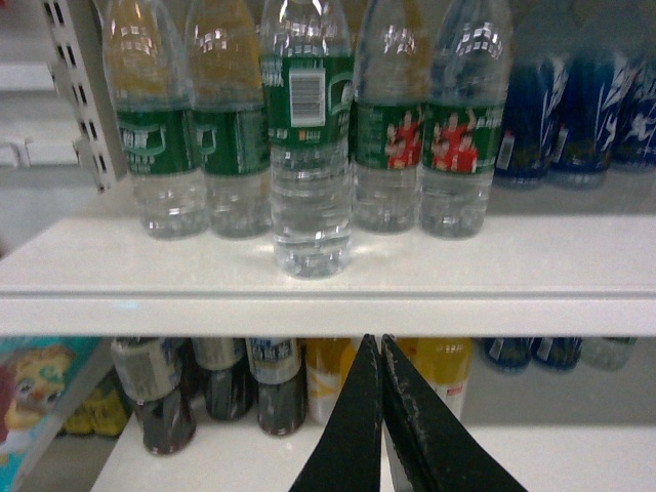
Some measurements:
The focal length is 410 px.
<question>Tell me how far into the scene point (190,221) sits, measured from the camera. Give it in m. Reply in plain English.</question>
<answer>In this image, the depth of point (190,221) is roughly 0.371 m.</answer>
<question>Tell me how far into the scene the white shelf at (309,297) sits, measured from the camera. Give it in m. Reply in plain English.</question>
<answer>In this image, the depth of the white shelf at (309,297) is roughly 0.298 m.</answer>
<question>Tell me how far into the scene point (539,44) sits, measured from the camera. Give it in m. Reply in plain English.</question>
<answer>In this image, the depth of point (539,44) is roughly 0.420 m.</answer>
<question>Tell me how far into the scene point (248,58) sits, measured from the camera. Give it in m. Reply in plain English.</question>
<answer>In this image, the depth of point (248,58) is roughly 0.310 m.</answer>
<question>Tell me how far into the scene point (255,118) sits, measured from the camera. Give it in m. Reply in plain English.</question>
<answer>In this image, the depth of point (255,118) is roughly 0.327 m.</answer>
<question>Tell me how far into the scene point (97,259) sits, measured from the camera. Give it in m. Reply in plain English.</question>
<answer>In this image, the depth of point (97,259) is roughly 0.342 m.</answer>
